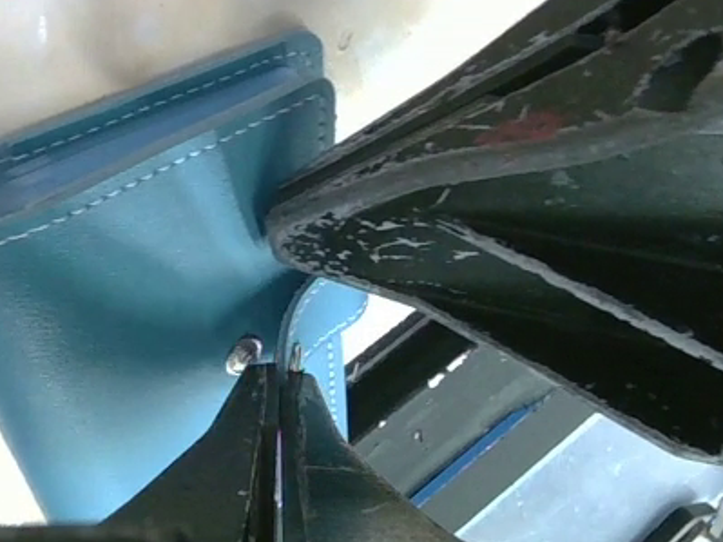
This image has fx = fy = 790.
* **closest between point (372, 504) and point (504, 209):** point (372, 504)
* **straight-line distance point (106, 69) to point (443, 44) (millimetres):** 75
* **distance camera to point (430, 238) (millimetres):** 122
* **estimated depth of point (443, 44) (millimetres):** 167
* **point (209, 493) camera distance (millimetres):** 86
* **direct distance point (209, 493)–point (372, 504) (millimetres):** 18
